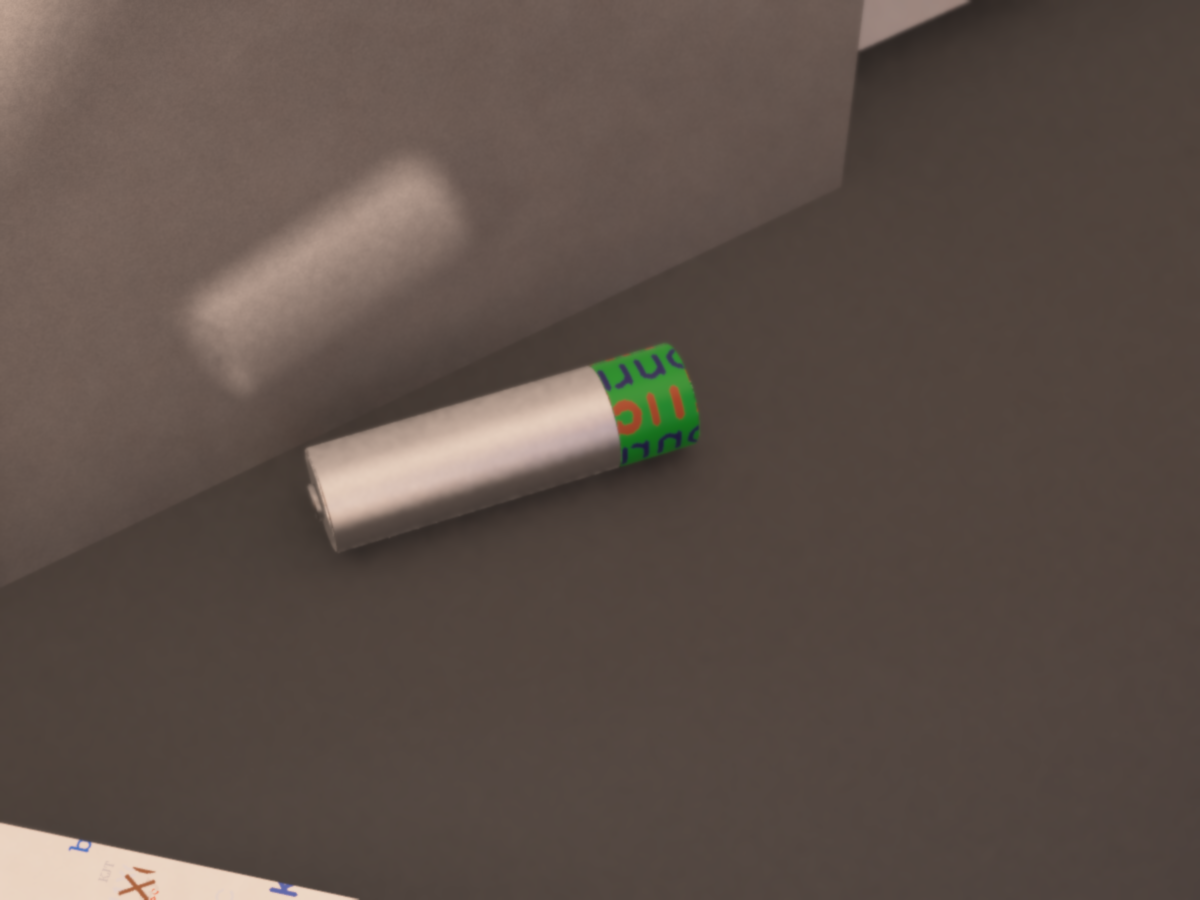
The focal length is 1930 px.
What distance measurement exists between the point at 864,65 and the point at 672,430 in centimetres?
11.4

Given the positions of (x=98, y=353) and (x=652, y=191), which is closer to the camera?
(x=98, y=353)

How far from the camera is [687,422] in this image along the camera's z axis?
32.7 cm

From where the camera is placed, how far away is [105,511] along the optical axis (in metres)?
0.324

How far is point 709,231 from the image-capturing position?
0.364 metres

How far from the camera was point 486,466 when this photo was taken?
0.319m

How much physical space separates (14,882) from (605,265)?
5.92 inches

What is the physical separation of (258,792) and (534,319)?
0.103 meters

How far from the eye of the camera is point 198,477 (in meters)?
0.331

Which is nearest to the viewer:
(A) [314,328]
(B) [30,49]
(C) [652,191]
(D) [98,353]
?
(B) [30,49]

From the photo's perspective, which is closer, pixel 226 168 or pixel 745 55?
pixel 226 168

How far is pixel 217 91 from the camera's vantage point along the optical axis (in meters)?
0.275

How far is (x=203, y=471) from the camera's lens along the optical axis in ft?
1.085

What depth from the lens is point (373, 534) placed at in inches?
12.53

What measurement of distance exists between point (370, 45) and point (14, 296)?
6.4 centimetres

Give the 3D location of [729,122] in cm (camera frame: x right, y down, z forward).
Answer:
(2.3, -5.9, 34.5)

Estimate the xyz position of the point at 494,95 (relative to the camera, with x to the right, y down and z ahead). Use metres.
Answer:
(-0.017, -0.056, 0.307)
